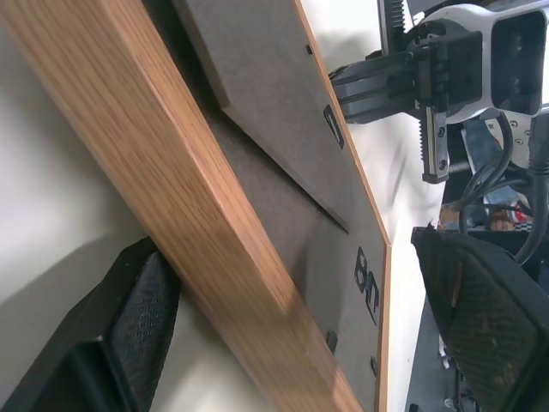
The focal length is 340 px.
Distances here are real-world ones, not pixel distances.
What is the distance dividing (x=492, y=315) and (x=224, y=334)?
0.189 feet

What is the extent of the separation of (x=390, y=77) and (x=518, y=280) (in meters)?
0.143

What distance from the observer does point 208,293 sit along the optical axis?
76 millimetres

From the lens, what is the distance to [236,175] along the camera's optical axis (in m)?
0.072

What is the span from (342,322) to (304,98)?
0.078 metres

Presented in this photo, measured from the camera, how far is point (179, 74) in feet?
0.207

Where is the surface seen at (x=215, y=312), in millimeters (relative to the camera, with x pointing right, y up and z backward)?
(-13, -24, -78)

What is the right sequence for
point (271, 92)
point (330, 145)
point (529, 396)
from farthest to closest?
point (330, 145) > point (271, 92) > point (529, 396)

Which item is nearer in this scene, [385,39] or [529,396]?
[529,396]

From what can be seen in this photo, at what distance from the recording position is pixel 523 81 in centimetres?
15.8

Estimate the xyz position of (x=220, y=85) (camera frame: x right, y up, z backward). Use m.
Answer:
(-0.011, 0.025, -0.070)

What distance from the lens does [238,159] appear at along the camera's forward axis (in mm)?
74

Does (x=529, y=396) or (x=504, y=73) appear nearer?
(x=529, y=396)

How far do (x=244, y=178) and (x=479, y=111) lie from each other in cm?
15.6

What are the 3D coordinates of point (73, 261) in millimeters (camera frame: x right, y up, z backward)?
(-47, -13, -79)

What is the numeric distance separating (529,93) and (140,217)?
0.181 metres

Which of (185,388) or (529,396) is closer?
(529,396)

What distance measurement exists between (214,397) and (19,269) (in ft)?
0.209

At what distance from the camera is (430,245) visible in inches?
3.55

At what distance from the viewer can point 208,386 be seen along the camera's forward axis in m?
0.099

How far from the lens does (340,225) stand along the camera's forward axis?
0.136 metres

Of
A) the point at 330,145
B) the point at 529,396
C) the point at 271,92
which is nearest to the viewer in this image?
the point at 529,396

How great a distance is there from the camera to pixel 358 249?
6.03 inches
